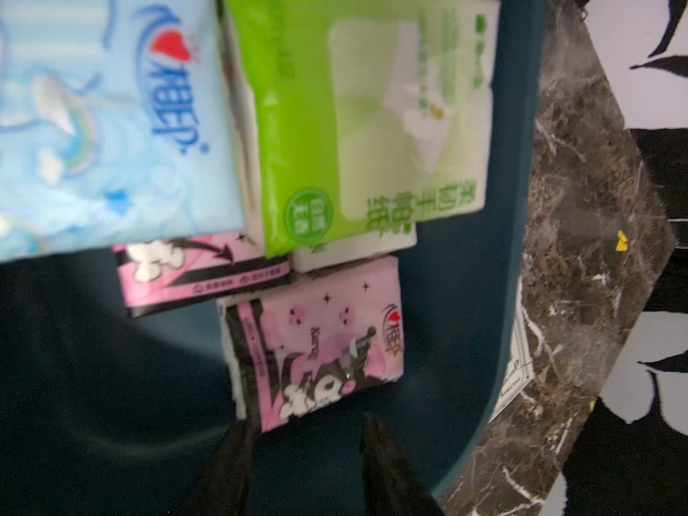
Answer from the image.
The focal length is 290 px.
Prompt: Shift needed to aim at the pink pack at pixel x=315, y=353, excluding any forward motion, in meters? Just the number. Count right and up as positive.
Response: 0.003, 0.011

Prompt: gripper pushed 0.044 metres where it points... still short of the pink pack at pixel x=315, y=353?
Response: No.

